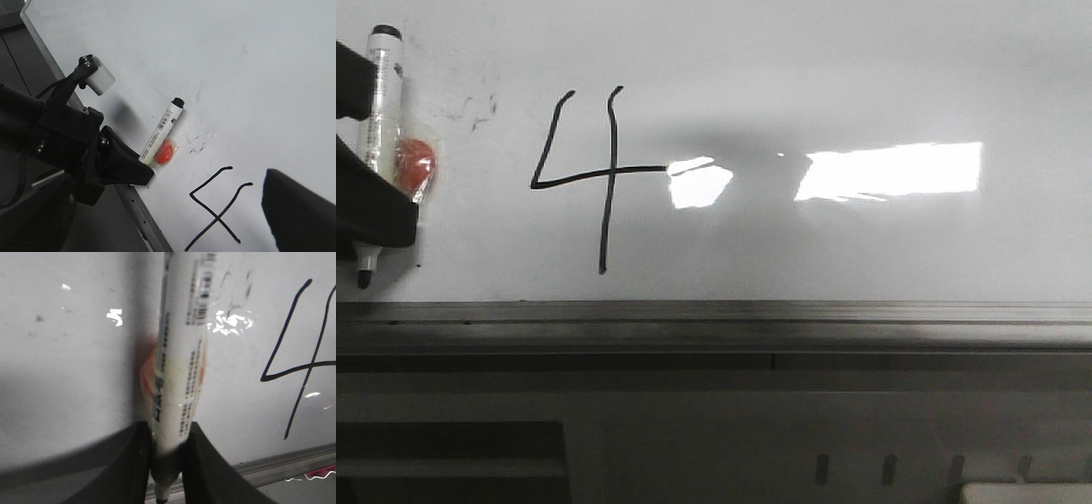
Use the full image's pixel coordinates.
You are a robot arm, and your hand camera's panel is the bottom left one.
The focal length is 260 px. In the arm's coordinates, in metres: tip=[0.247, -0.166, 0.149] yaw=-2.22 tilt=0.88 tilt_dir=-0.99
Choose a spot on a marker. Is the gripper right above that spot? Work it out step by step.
Marker: at (180, 372)
Going straight down, the gripper lands at: (167, 441)
Gap right in the picture ≈ -0.012 m (measured parallel to the ground, though from here the point appears right of the landing spot)
Gap up in the picture ≈ 0.016 m
Picture right, in the arm's axes = (cos(yaw), sin(yaw)) = (cos(-2.22), sin(-2.22)) = (-0.605, -0.797)
Picture up, in the arm's axes = (-sin(yaw), cos(yaw)) = (0.797, -0.605)
Move = gap right × picture right + gap up × picture up = -0.012 × (-0.605, -0.797) + 0.016 × (0.797, -0.605) = (0.020, 0.000) m
Goal = tip + move = (0.247, -0.166) + (0.020, 0.000) = (0.267, -0.166) m
Distance to move = √(0.020² + 0.000²) = 0.02000 m
Lined up (within 0.02 m)? 0.02000 ≥ 0.02, so no
